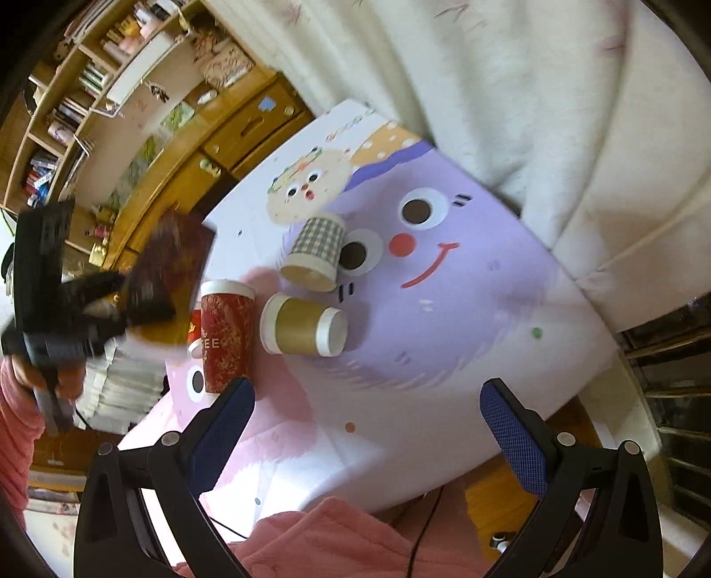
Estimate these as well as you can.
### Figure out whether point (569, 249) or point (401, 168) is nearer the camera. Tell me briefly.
Weighing point (401, 168) against point (569, 249) for camera distance, the nearer is point (569, 249).

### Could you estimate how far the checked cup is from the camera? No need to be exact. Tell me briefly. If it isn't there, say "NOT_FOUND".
Seen from the camera, the checked cup lies at a depth of 12 inches.

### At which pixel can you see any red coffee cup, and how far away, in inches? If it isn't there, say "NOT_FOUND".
(227, 334), 13 inches

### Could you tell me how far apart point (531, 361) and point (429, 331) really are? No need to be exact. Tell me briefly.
The vector from point (531, 361) to point (429, 331) has a length of 5 inches.

